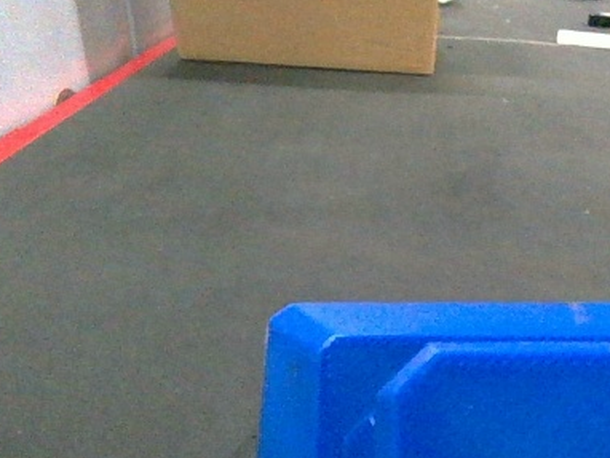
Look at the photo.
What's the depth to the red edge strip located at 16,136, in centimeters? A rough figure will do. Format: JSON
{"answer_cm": 90}
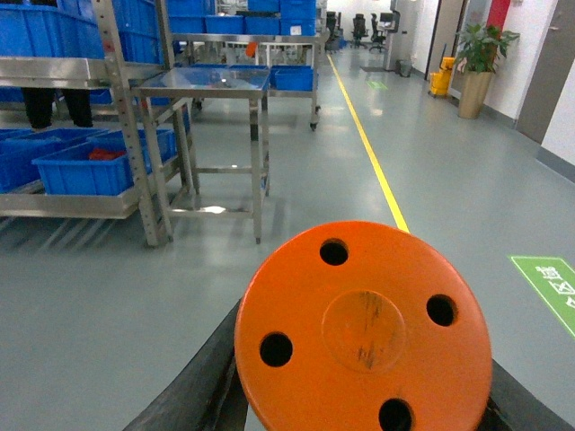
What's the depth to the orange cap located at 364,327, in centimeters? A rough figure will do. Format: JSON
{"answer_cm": 7}
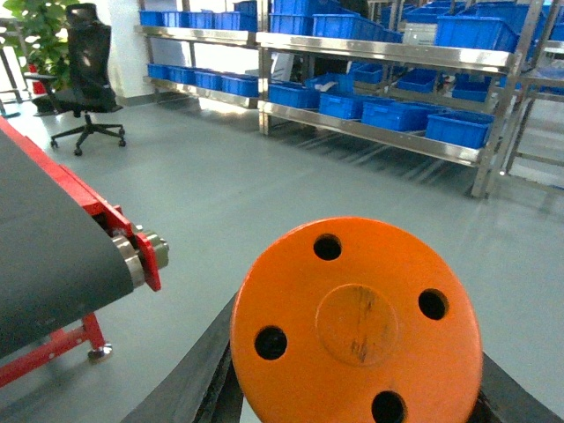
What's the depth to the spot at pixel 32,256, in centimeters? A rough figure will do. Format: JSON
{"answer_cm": 47}
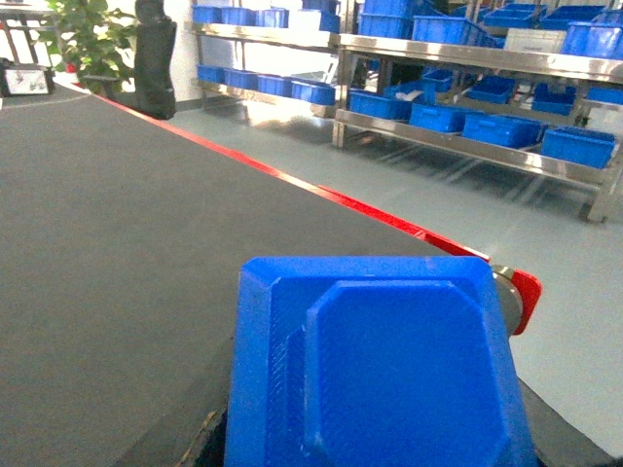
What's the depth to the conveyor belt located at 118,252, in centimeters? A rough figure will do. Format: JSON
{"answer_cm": 51}
